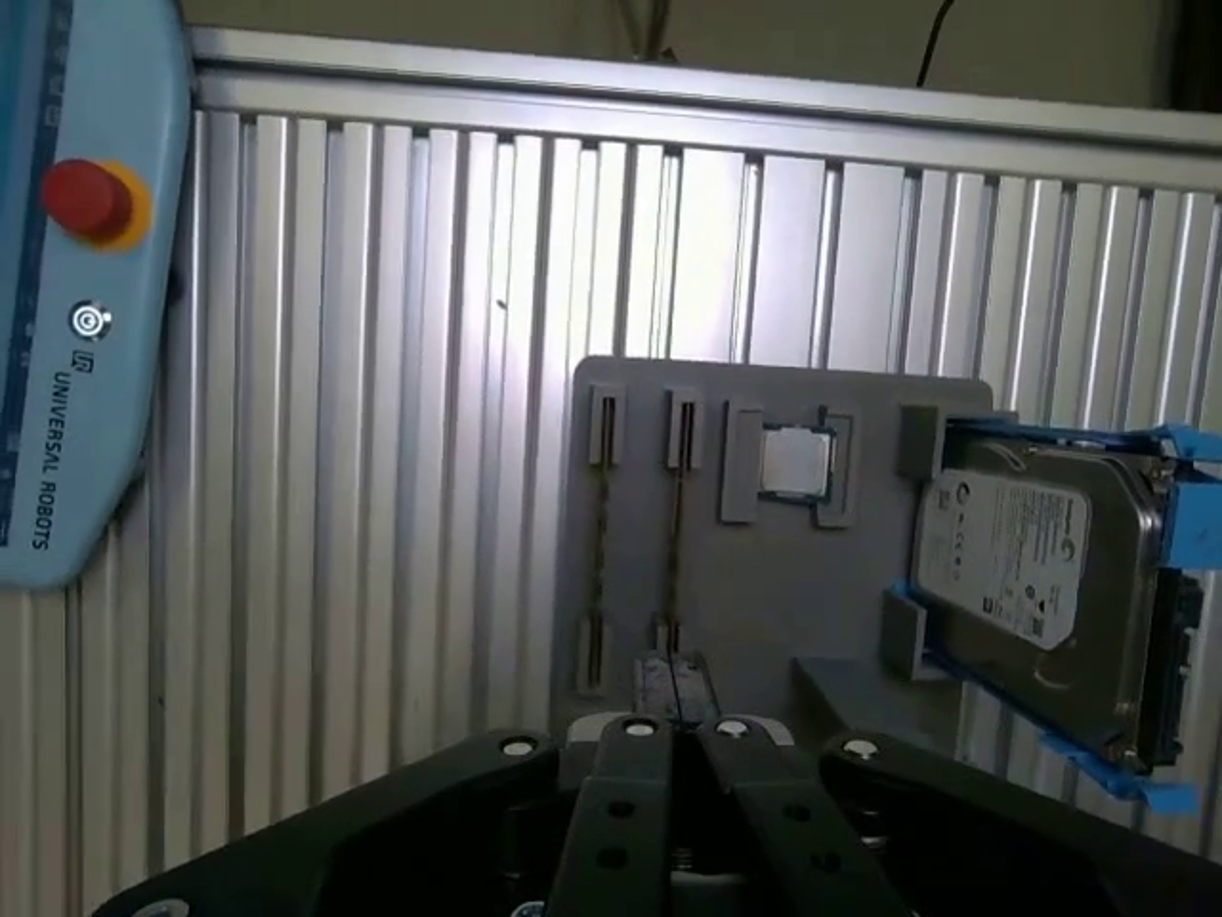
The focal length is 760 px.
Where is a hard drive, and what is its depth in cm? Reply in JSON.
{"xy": [1054, 597], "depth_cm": 26.7}
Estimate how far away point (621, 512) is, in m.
0.36
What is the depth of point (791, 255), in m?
0.36
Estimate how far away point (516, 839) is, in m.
0.11
